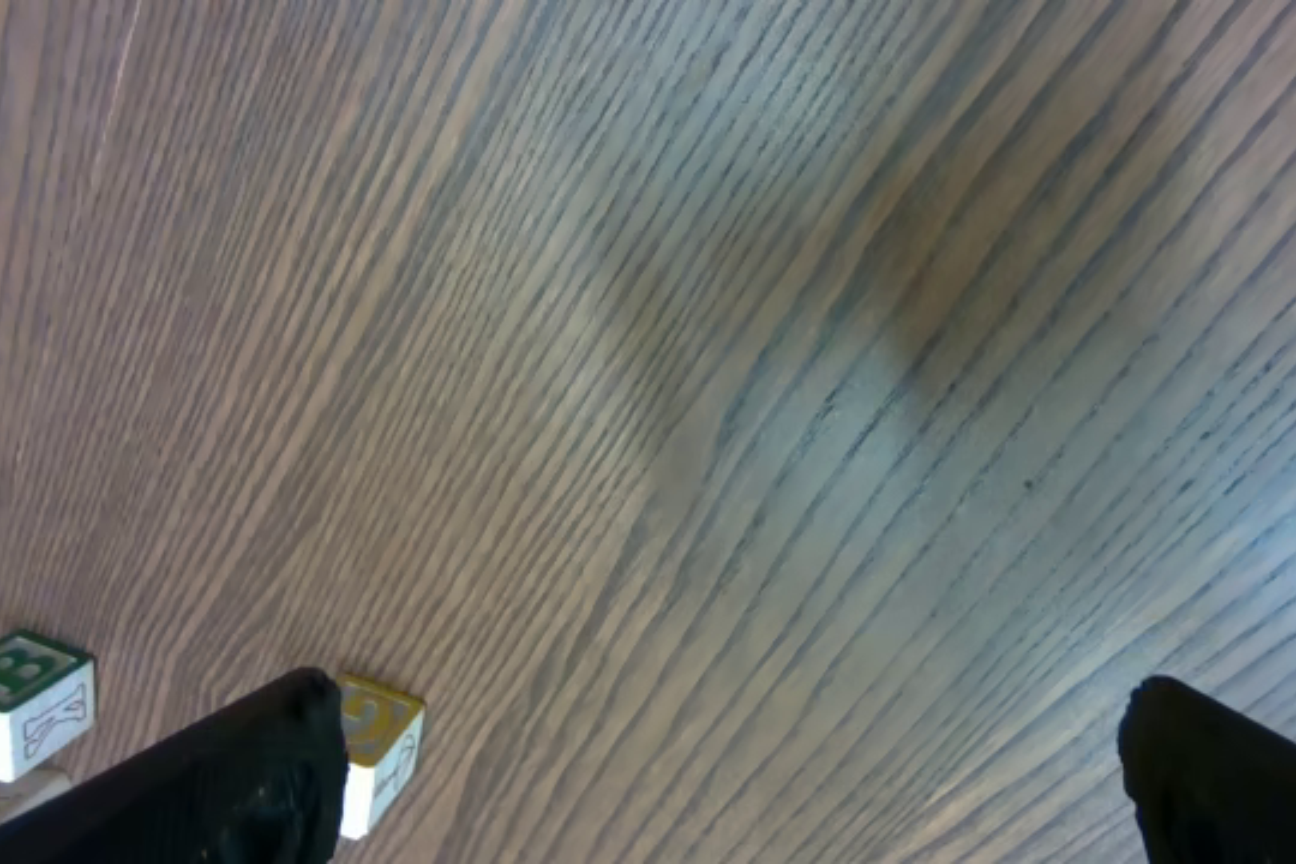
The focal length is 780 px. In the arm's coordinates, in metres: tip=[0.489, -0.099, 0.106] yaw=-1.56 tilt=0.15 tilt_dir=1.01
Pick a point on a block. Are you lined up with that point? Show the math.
Block: at (42, 670)
Where the gripper would land: (810, 421)
Gap right in the picture ≈ -0.254 m
Gap up in the picture ≈ -0.099 m
Picture right, in the arm's axes = (cos(yaw), sin(yaw)) = (cos(-1.56), sin(-1.56)) = (0.011, -1.000)
Picture up, in the arm's axes = (-sin(yaw), cos(yaw)) = (1.000, 0.011)
Move = gap right * picture right + gap up * picture up = -0.254 * (0.011, -1.000) + (-0.099) * (1.000, 0.011) = (-0.102, 0.253) m
New position = tip + move = (0.489, -0.099) + (-0.102, 0.253) = (0.387, 0.154) m
Distance to move = sqrt((-0.102)^2 + 0.253^2) = 0.273 m
Lined up (within 0.02 m)? 0.273 >= 0.02, so no
